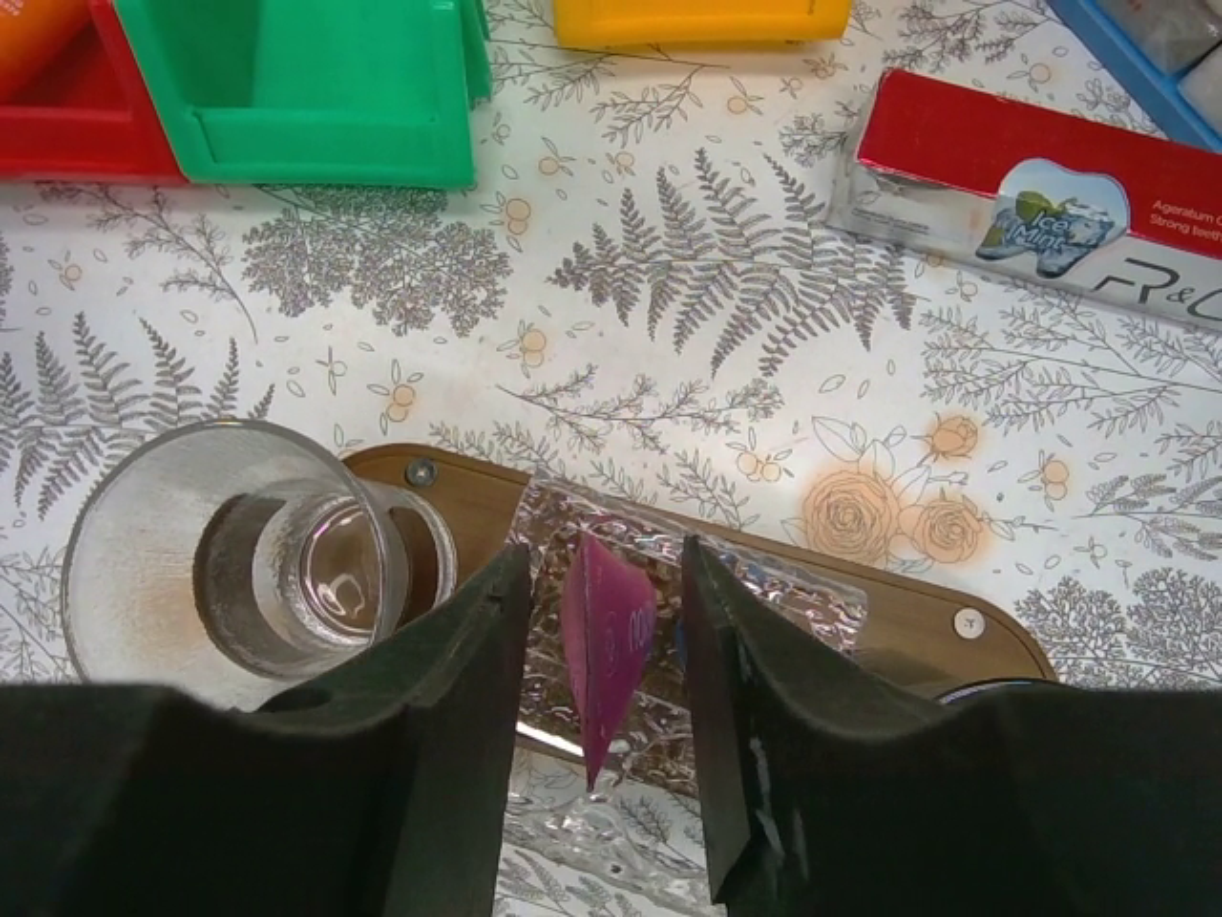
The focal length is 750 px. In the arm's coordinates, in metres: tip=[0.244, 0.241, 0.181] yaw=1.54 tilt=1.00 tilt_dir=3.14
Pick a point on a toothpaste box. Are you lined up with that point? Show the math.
Toothpaste box: pixel (982, 180)
Spot straight below the gripper: (604, 563)
Gap right in the image ≈ 0.134 m
Gap up in the image ≈ 0.141 m
Image right, in the arm's axes = (cos(yaw), sin(yaw)) = (cos(1.54), sin(1.54)) = (0.031, 1.000)
Image up, in the arm's axes = (-sin(yaw), cos(yaw)) = (-1.000, 0.031)
Move = gap right × image right + gap up × image up = 0.134 × (0.031, 1.000) + 0.141 × (-1.000, 0.031) = (-0.137, 0.138) m
Target = tip + move = (0.244, 0.241) + (-0.137, 0.138) = (0.107, 0.379) m
Length of the move = √((-0.137)² + 0.138²) = 0.194 m
Lined up (within 0.02 m)? 0.194 ≥ 0.02, so no
